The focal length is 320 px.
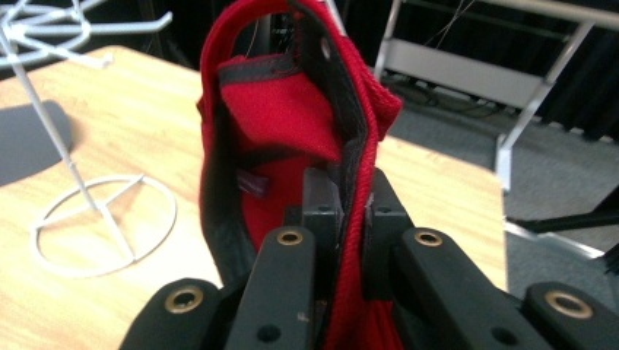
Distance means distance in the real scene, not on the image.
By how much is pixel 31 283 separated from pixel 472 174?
0.55 metres

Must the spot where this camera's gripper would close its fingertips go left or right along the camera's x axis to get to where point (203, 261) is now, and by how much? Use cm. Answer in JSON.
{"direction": "left", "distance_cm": 11.7}

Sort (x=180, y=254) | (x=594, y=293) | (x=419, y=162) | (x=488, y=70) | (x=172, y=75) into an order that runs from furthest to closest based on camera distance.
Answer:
(x=488, y=70) → (x=594, y=293) → (x=172, y=75) → (x=419, y=162) → (x=180, y=254)

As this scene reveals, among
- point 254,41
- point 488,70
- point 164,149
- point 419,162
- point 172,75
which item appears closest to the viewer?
point 164,149

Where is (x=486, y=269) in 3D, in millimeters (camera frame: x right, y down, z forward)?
(203, 108, 360)

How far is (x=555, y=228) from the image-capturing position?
1.16 m

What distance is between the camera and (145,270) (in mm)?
309

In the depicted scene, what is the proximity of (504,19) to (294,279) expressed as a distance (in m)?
2.04

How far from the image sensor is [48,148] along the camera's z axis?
16.36 inches

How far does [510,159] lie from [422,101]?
2.106ft

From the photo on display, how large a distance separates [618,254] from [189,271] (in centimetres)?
146.1

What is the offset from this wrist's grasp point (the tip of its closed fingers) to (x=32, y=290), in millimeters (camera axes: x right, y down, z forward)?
(-256, 98, 170)

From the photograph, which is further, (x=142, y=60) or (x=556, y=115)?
(x=556, y=115)

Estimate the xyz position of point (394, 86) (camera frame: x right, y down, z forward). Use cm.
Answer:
(55.9, -57.2, 206.1)

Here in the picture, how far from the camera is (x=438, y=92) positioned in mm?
2092

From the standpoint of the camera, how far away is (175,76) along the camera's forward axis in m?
0.61

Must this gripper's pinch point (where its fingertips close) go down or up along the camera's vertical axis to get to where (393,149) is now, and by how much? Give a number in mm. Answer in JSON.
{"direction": "up", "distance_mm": 47}

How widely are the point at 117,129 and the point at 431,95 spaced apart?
1.96m

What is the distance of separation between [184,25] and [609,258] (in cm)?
203.7

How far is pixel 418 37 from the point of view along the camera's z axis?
180.8 centimetres

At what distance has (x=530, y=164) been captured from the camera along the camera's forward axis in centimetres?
161.3

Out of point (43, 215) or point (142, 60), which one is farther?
point (142, 60)

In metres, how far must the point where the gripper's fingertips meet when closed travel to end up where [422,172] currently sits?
0.40

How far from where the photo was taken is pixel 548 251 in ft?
3.87

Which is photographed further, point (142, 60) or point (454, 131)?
point (454, 131)

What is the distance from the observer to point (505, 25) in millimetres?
1648

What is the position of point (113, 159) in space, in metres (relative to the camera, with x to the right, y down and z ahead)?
(-0.260, -0.020, 0.419)
